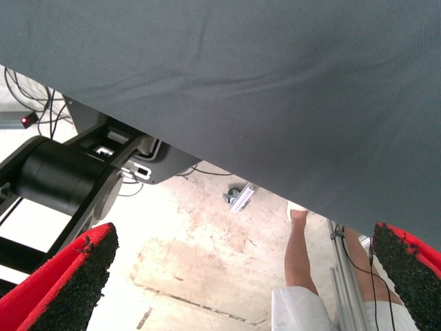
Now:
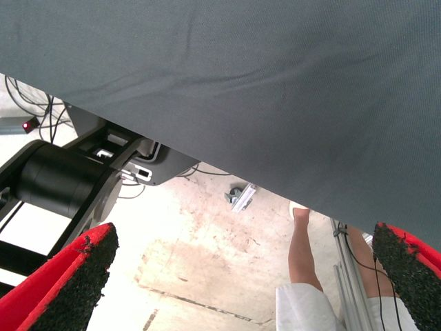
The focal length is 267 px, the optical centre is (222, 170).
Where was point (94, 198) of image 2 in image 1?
[94, 196]
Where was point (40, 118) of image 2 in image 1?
[39, 114]
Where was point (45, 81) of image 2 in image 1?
[54, 78]
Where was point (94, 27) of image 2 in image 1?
[106, 25]
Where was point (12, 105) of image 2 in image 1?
[11, 100]
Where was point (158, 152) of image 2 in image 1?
[158, 151]
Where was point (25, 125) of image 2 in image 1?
[23, 120]
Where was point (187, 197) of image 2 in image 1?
[184, 196]
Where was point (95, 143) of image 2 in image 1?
[95, 140]
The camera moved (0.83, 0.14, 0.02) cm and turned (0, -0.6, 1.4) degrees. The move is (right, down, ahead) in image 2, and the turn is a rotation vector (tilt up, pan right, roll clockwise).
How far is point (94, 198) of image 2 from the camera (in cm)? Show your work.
Same point in image 1: (94, 196)
Lens distortion: small
Corrected for the turn = (94, 196) rotated by (0, 0.6, -1.4) degrees = (98, 199)
Disparity in x = 98 − 94 = 4 px, too small to triangulate
Depth by eye ≈ 46.1 cm
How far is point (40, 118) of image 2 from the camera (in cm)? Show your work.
Same point in image 1: (39, 114)
Lens distortion: small
Corrected for the turn = (39, 114) rotated by (0, 0.6, -1.4) degrees = (42, 119)
Disparity in x = 42 − 40 = 2 px, too small to triangulate
Depth by eye ≈ 117.1 cm
